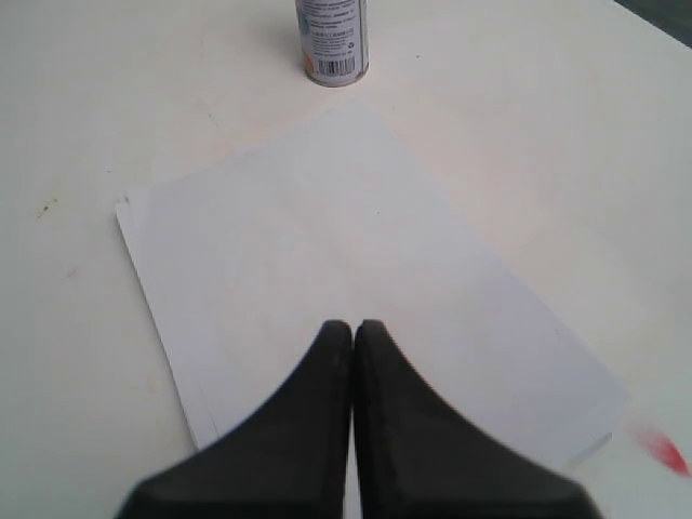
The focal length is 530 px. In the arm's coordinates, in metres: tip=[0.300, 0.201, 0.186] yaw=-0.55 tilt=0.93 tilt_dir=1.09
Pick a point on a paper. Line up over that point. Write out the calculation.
Paper: at (322, 224)
Going straight down, the gripper lands at: (371, 500)
Error right in the picture ≈ -0.032 m
Error up in the picture ≈ 0.181 m
Picture right, in the arm's axes = (cos(yaw), sin(yaw)) = (cos(-0.55), sin(-0.55)) = (0.853, -0.523)
Picture up, in the arm's axes = (-sin(yaw), cos(yaw)) = (0.523, 0.853)
Move = error right · picture right + error up · picture up = -0.032 · (0.853, -0.523) + 0.181 · (0.523, 0.853) = (0.067, 0.171) m
Target = tip + move = (0.300, 0.201) + (0.067, 0.171) = (0.367, 0.372) m
Distance to move = √(0.067² + 0.171²) = 0.184 m
Lined up before moving (within 0.02 m)? 0.184 ≥ 0.02, so no
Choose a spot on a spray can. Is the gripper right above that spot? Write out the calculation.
Spray can: at (332, 26)
Going straight down, the gripper lands at: (371, 500)
Error right in the picture ≈ -0.023 m
Error up in the picture ≈ 0.336 m
Picture right, in the arm's axes = (cos(yaw), sin(yaw)) = (cos(-0.55), sin(-0.55)) = (0.853, -0.523)
Picture up, in the arm's axes = (-sin(yaw), cos(yaw)) = (0.523, 0.853)
Move = error right · picture right + error up · picture up = -0.023 · (0.853, -0.523) + 0.336 · (0.523, 0.853) = (0.156, 0.299) m
Target = tip + move = (0.300, 0.201) + (0.156, 0.299) = (0.456, 0.500) m
Distance to move = √(0.156² + 0.299²) = 0.337 m
Lined up (within 0.02 m)? 0.337 ≥ 0.02, so no
